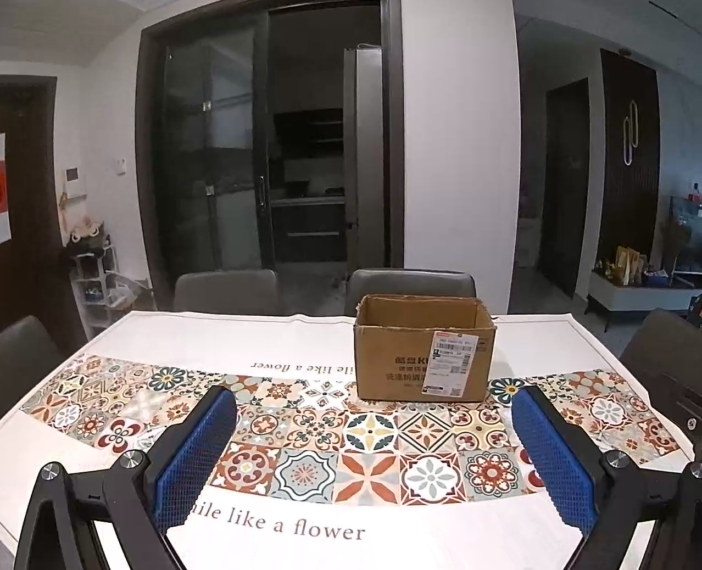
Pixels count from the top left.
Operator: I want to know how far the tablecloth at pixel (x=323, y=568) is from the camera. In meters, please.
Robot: about 0.284 m
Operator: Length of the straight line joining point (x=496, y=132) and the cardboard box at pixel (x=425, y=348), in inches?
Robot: about 52.8 in
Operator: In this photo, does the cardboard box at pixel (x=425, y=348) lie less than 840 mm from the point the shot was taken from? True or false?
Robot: true
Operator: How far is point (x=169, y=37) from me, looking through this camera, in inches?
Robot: about 56.6 in
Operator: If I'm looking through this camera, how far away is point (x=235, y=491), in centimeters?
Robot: about 39.1 cm
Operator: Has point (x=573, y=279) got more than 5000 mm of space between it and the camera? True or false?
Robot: false
